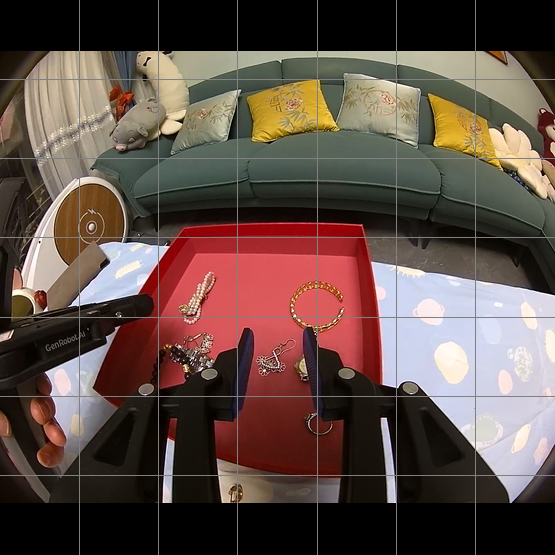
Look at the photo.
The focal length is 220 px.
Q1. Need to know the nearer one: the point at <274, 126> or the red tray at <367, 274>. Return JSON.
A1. {"value": "red tray at <367, 274>"}

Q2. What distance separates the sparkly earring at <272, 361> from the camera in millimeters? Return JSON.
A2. {"value_mm": 187}

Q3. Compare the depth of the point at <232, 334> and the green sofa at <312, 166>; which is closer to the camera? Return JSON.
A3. {"value": "point at <232, 334>"}

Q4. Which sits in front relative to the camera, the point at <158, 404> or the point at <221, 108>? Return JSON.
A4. {"value": "point at <158, 404>"}

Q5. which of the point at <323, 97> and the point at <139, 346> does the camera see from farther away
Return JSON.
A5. {"value": "point at <323, 97>"}

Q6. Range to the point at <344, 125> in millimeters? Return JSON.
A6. {"value_mm": 833}

